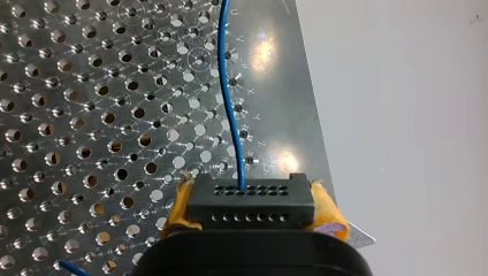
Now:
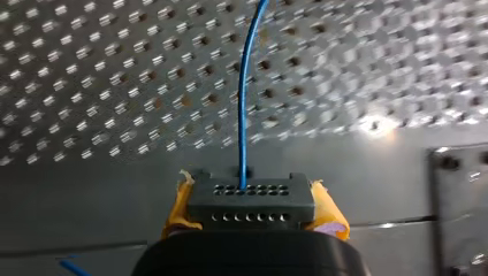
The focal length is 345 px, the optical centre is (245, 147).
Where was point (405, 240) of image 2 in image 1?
out of view
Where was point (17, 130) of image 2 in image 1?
out of view
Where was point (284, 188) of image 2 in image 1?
on the gripper
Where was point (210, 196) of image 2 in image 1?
on the gripper
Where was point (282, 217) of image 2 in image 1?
moved
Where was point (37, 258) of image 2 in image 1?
out of view
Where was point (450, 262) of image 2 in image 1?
out of view
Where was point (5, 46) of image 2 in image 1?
out of view
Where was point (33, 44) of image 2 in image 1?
out of view
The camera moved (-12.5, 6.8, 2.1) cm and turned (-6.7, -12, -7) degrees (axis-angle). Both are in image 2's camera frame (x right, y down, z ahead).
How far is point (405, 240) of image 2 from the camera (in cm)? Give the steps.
Match in image 1: out of view, so can't triangulate
Depth by eye: about 24.5 cm
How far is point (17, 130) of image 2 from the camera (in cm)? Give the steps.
Match in image 1: out of view, so can't triangulate
Depth by eye: about 24.2 cm
